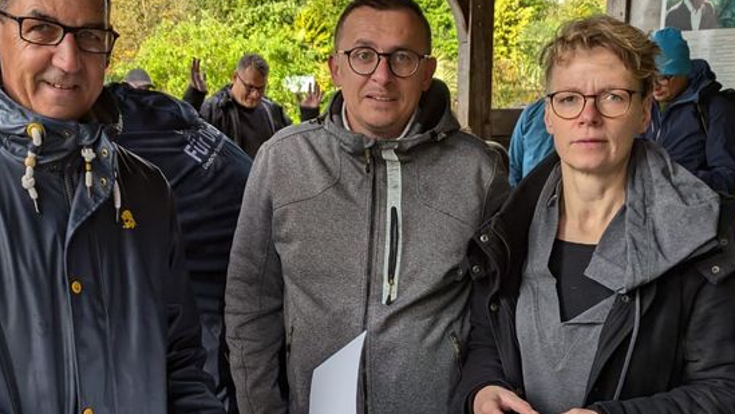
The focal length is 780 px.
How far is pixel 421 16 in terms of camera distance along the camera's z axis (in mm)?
2158

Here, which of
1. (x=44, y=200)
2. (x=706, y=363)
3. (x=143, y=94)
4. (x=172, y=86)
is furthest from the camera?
(x=172, y=86)

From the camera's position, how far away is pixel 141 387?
4.70ft

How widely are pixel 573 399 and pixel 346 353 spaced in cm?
52

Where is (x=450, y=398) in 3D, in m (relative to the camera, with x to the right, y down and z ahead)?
(0.22, 0.50, 2.00)

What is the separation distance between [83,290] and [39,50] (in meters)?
0.43

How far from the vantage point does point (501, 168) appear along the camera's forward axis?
2.17 metres

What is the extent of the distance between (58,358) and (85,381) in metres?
0.06

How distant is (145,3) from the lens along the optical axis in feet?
81.5

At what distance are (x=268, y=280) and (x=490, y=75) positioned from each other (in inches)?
248

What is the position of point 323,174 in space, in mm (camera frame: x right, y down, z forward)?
(-117, -84, 2082)

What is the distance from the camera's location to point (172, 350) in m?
1.65

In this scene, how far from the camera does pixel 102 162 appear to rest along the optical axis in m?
1.47

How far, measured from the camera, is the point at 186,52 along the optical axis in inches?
748

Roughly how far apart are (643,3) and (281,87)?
37.0 ft

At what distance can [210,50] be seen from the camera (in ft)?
62.7

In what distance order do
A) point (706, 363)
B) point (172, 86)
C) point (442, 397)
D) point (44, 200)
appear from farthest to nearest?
point (172, 86) > point (442, 397) > point (706, 363) > point (44, 200)

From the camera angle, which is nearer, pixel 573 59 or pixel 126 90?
pixel 573 59

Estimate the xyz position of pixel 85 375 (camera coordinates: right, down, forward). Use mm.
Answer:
(-498, 297, 1362)

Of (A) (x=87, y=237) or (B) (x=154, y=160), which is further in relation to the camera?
(B) (x=154, y=160)

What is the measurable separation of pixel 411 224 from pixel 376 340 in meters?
0.31

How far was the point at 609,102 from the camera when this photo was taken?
1.73m

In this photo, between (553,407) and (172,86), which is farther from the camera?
(172,86)
